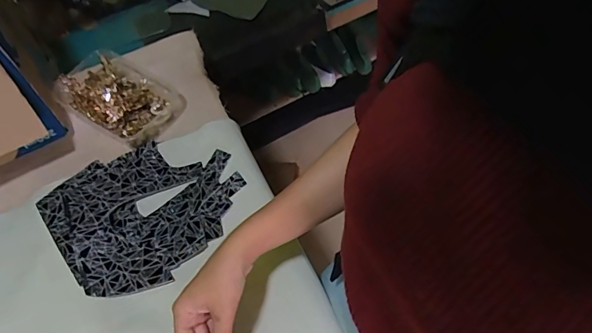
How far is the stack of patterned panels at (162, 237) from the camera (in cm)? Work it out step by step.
Endpoints: (59, 251), (231, 155)
Real span ≈ 26.6 cm
Span in the image = sqrt((231 - 59)^2 + (251 - 155)^2) = 197 px
Focal length ≈ 430 px
Distance = focal length * real span / span in the image = 430 * 26.6 / 197 = 58.1 cm
